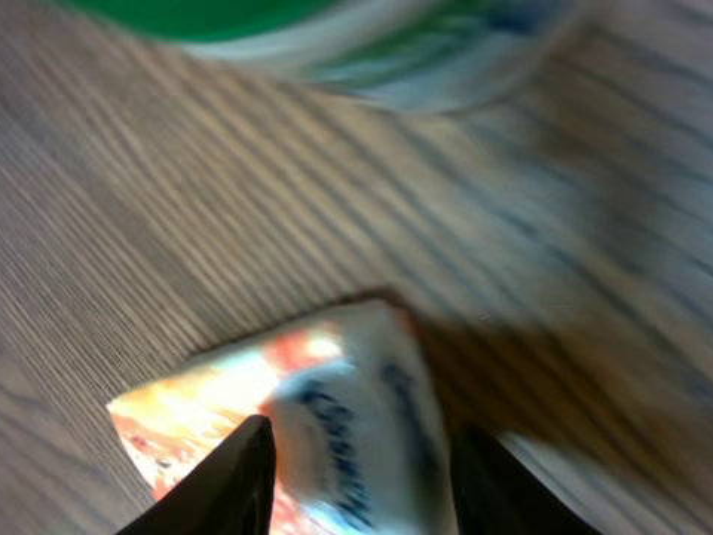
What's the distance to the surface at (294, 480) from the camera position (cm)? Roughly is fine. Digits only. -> 9
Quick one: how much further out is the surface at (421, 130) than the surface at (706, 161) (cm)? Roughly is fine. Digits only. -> 2
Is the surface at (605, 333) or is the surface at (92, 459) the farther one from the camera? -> surface at (92, 459)
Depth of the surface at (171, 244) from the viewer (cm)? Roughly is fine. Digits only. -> 14
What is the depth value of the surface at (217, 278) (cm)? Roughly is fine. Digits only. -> 13
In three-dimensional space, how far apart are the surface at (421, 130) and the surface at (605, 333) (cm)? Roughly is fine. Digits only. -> 5
